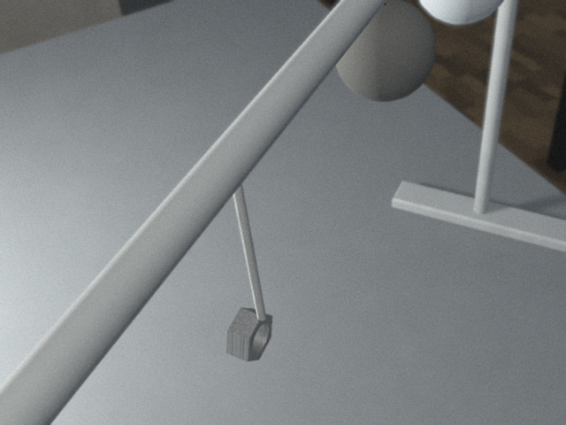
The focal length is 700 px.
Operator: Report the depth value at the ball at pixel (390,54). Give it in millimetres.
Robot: Roughly 255 mm.
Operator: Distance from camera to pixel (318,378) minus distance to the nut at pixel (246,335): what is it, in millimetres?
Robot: The gap is 306 mm.
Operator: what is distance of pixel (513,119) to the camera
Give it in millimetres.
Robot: Somewhere near 2117 mm.
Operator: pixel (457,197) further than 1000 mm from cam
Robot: No
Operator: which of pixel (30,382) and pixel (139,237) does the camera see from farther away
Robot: It would be pixel (139,237).
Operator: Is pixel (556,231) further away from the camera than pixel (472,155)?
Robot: No
